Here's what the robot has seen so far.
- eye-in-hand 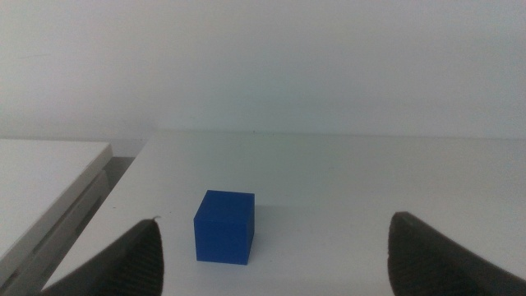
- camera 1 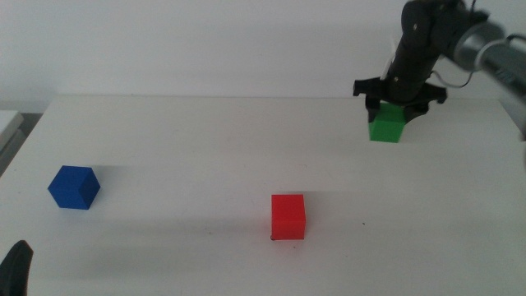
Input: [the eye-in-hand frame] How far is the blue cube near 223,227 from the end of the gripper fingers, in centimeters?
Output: 23.3
